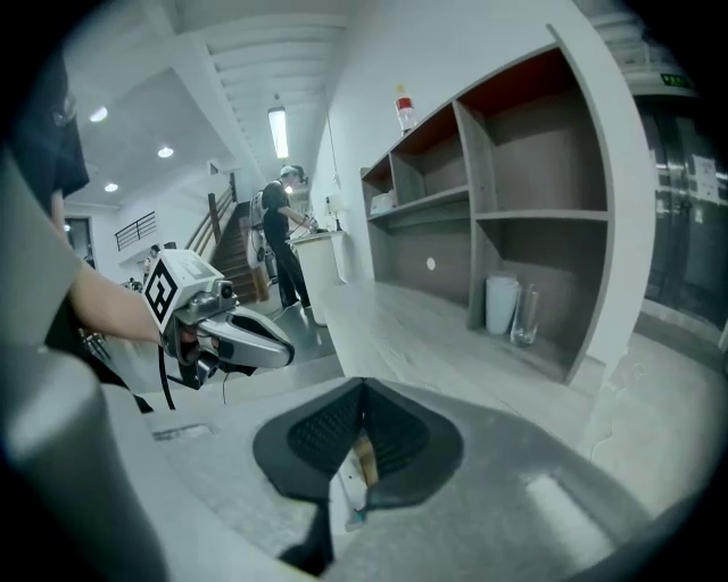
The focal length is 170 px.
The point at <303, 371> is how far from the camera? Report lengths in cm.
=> Its depth is about 103.7 centimetres.
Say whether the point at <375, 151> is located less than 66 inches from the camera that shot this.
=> yes
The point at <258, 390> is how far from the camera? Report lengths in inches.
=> Depth: 35.3 inches.
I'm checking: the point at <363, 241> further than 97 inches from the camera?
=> no
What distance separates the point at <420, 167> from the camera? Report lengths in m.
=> 0.558 metres, roughly.
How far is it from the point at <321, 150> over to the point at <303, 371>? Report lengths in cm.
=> Roughly 279.1 centimetres in a straight line.
